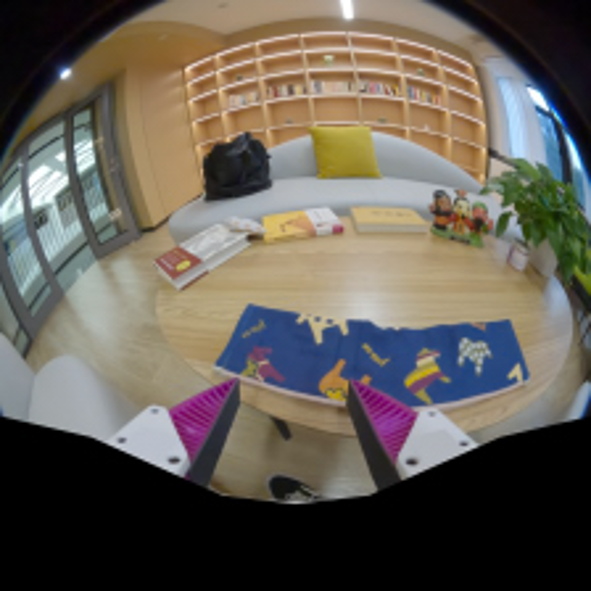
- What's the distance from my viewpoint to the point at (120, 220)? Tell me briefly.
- The depth of the point at (120, 220) is 192.8 centimetres.
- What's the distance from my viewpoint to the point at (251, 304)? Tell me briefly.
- The depth of the point at (251, 304) is 37.6 centimetres.
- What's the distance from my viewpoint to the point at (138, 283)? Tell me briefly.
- The depth of the point at (138, 283) is 139.2 centimetres.
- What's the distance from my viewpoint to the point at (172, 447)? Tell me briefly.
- The depth of the point at (172, 447) is 6.6 centimetres.
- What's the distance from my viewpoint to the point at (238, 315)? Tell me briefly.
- The depth of the point at (238, 315) is 37.9 centimetres.
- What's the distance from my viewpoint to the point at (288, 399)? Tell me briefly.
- The depth of the point at (288, 399) is 25.7 centimetres.
